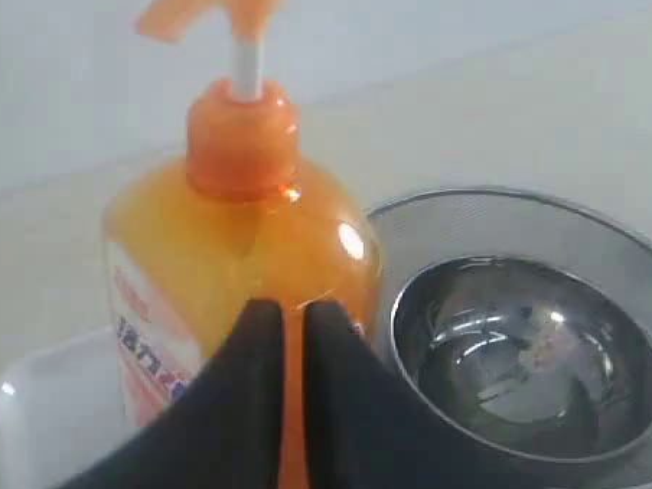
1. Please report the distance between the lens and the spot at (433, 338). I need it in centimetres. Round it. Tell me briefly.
The estimated depth of the spot at (433, 338) from the camera is 45 cm.
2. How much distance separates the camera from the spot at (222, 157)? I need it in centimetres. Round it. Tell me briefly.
The camera sees the spot at (222, 157) at a depth of 22 cm.
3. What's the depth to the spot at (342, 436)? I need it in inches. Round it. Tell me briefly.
The z-distance from the camera to the spot at (342, 436) is 3 in.
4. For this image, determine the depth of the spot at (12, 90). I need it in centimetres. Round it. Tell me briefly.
Measured from the camera, the spot at (12, 90) is 55 cm away.
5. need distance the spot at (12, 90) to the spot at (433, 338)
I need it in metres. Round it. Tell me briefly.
The distance of the spot at (12, 90) from the spot at (433, 338) is about 0.37 m.
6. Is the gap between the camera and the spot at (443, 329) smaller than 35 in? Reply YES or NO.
YES.
